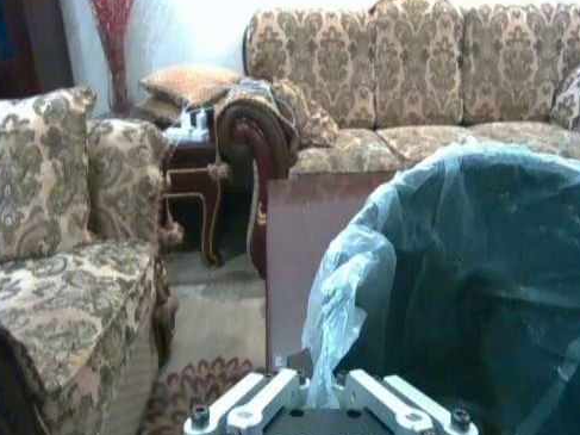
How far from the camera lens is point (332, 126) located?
1997mm

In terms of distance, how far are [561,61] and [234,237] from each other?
2.024 meters

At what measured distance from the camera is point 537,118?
2.263m

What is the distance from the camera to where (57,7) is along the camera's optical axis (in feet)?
7.691

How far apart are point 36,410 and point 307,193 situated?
819 millimetres

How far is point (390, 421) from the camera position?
126 mm

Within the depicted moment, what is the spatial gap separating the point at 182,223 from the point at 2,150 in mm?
912

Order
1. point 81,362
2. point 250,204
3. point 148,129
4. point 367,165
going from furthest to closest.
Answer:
1. point 250,204
2. point 367,165
3. point 148,129
4. point 81,362

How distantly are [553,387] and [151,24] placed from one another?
2603 millimetres

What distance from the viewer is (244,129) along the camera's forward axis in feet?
5.588

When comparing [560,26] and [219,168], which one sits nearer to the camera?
[219,168]

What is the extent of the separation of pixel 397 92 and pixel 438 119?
0.277 meters

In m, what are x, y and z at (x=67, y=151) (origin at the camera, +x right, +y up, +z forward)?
(-0.640, 0.141, 1.121)

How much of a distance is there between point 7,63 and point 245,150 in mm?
1401

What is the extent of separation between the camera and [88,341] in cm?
80.5

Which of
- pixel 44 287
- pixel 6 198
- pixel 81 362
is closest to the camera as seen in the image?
pixel 81 362

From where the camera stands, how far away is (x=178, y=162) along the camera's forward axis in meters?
1.801

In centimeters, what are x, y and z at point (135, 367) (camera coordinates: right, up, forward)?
(-45.0, -32.7, 111.6)

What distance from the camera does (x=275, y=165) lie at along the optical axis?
1753mm

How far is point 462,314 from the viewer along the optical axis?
0.828ft

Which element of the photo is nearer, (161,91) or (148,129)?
(148,129)

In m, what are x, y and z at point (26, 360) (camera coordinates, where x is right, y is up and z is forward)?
(-0.442, -0.180, 0.645)

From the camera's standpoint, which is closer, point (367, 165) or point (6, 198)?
point (6, 198)
